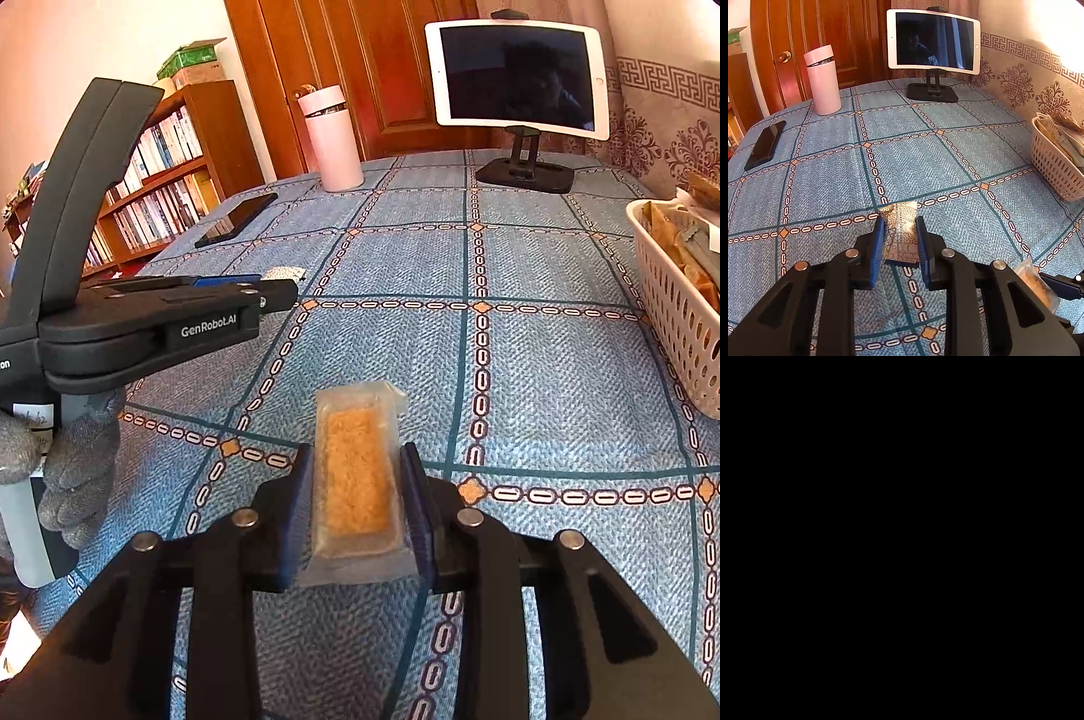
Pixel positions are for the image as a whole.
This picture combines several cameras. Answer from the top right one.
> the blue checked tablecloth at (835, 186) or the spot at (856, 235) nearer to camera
The spot at (856, 235).
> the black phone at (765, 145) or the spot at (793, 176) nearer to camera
The spot at (793, 176).
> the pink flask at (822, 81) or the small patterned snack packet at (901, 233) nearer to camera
The small patterned snack packet.
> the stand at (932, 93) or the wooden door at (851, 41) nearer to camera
The stand.
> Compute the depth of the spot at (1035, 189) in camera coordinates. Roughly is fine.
Approx. 20 cm.
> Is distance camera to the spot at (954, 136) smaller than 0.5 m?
Yes.
